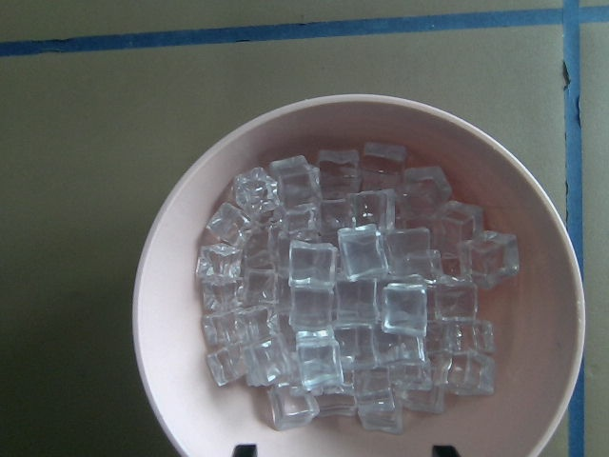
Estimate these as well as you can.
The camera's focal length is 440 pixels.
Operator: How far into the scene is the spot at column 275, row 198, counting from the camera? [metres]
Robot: ~0.243 metres
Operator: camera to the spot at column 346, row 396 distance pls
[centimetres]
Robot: ~24.8 centimetres
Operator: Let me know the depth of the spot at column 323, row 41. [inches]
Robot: ~11.5 inches
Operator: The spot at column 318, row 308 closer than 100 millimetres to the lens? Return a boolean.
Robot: false
